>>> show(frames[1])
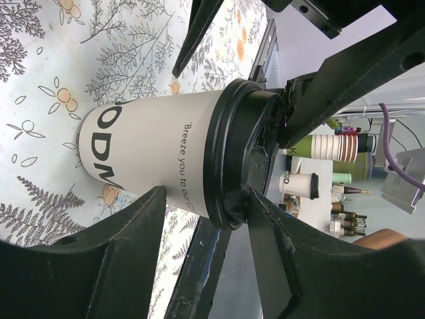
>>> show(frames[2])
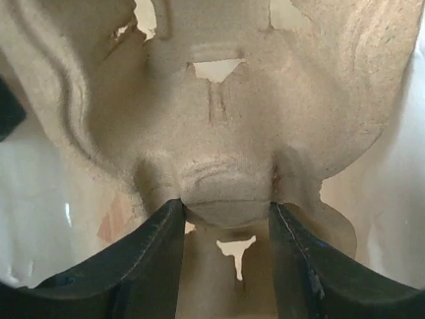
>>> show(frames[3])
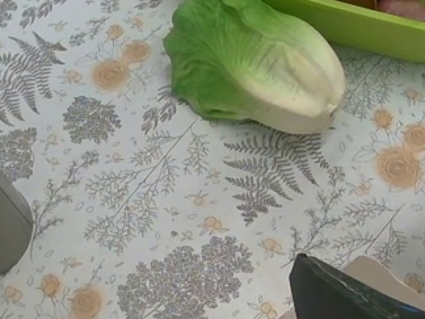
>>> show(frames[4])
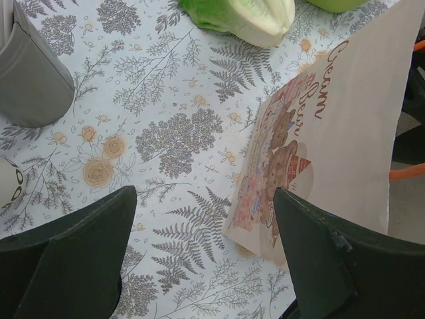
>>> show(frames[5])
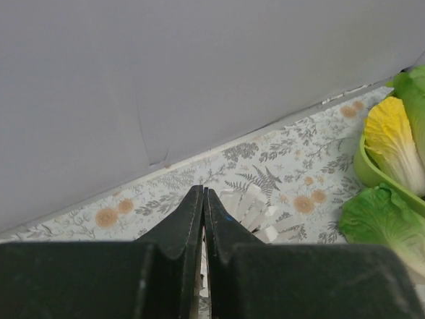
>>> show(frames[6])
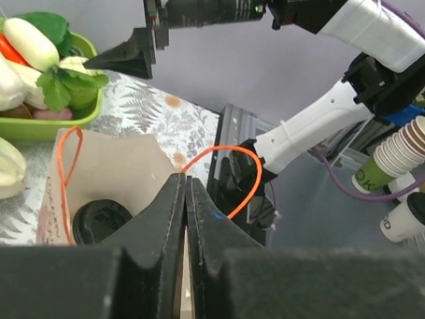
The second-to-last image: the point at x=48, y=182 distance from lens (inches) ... 18.5
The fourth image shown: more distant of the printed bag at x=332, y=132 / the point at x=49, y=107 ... point at x=49, y=107
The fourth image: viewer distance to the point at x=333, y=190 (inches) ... 6.3
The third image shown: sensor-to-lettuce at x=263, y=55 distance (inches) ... 19.0
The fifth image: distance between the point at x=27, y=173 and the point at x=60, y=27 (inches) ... 9.9
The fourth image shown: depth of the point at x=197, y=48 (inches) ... 15.7
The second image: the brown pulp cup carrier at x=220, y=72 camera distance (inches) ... 6.0
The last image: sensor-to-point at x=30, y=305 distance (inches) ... 1.2
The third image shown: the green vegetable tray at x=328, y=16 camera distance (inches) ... 21.0
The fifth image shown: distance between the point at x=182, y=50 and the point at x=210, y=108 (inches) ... 6.1
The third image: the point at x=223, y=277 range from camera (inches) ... 18.8
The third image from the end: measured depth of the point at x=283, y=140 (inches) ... 9.9
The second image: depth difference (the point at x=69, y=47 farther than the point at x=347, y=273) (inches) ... 1.1
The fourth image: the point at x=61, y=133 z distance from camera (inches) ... 13.8
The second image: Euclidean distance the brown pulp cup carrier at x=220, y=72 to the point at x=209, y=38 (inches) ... 0.5
